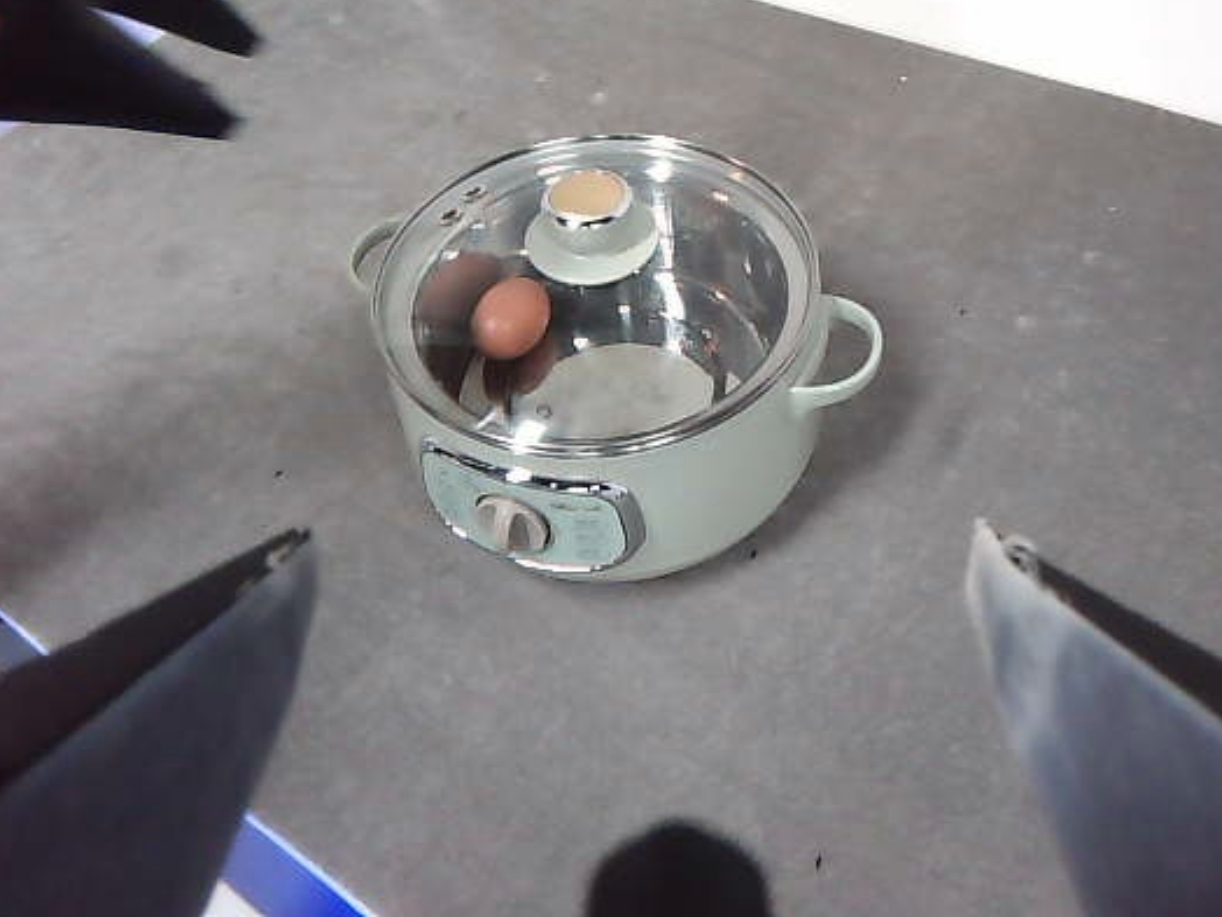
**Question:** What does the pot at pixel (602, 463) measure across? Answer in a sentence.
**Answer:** The pot at pixel (602, 463) is approximately 23.2 cm in width.

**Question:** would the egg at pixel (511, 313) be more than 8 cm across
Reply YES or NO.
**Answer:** NO.

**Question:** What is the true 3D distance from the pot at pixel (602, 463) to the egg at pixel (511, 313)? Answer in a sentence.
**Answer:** Going straight from the pot at pixel (602, 463) to the egg at pixel (511, 313) covers 16.0 cm.

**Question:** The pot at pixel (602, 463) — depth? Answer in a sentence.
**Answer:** The pot at pixel (602, 463) is at a depth of 48.9 cm.

